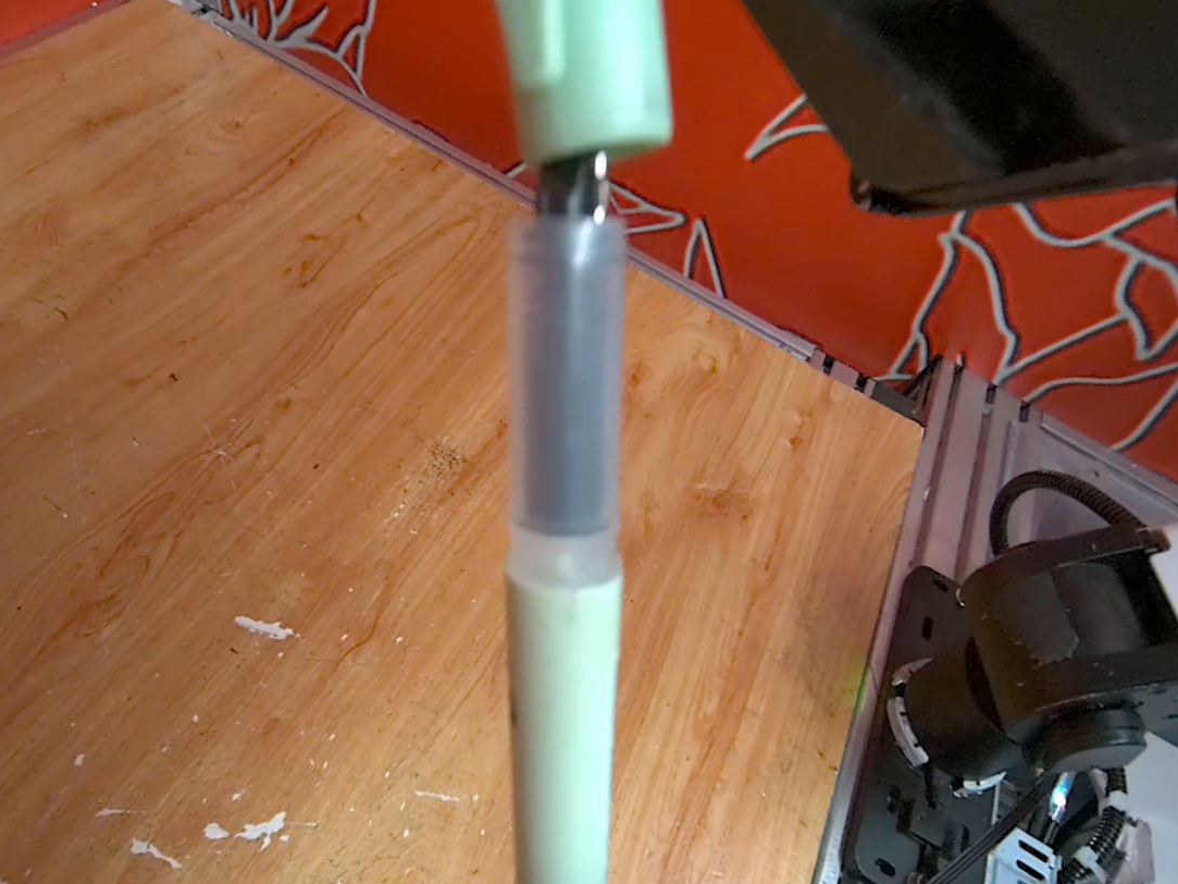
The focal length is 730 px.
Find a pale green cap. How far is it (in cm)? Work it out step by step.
Position in the image: (587, 51)
Edges: (505, 41), (664, 24)
Apparent size = √((664 - 505)² + (41 - 24)²) = 160 px
Actual size ≈ 1.3 cm
Distance from the camera = focal length × actual size / apparent size = 730 × 1.3 / 160 = 5.9 cm
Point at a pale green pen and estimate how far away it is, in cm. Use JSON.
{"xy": [566, 761], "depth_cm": 7.8}
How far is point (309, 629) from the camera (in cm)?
36.9
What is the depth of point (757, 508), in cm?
47.3
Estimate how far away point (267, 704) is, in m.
0.347
